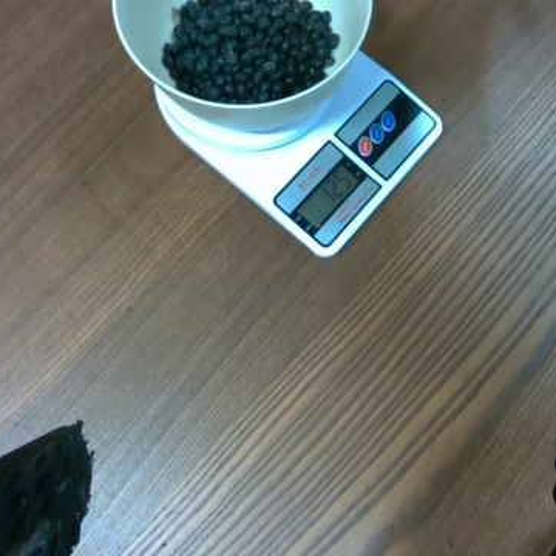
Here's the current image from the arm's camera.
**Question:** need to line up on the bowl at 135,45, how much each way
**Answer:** 5.0 inches left and 2.6 inches up.

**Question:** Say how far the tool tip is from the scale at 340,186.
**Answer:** That's about 12.2 inches.

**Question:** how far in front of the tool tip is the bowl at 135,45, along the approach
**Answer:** I'd say 11.1 inches.

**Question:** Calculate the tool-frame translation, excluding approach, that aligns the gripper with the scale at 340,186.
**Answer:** You'd move 0.2 inches right and 1.3 inches down.

